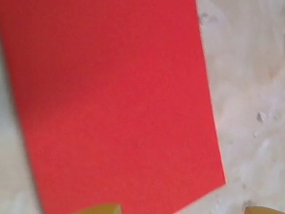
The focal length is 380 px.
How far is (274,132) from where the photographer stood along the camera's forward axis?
9.47 inches

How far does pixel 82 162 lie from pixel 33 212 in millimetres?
27

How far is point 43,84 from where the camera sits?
0.517 feet

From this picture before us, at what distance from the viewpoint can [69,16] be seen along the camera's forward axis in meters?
0.163

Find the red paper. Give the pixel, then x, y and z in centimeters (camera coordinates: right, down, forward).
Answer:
(85,33), at (-2.4, -3.2, 16.7)

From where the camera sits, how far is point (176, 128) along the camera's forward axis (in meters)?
0.195

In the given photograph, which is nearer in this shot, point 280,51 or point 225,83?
point 225,83

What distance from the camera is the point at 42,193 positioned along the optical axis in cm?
15.8

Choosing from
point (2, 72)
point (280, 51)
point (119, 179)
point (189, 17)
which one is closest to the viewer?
point (2, 72)

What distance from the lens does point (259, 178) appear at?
0.232 meters

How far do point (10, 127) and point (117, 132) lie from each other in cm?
4.6

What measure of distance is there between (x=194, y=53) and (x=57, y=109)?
81mm

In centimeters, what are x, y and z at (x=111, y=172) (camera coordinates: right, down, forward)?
(-1.3, 2.9, 17.5)

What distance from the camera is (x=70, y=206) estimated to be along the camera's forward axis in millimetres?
164

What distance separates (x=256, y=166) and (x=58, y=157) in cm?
12.6

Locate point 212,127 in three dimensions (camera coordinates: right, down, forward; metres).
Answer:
(0.039, 0.011, 0.209)

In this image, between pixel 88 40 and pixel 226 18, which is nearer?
pixel 88 40

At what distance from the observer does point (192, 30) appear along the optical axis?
0.661 feet
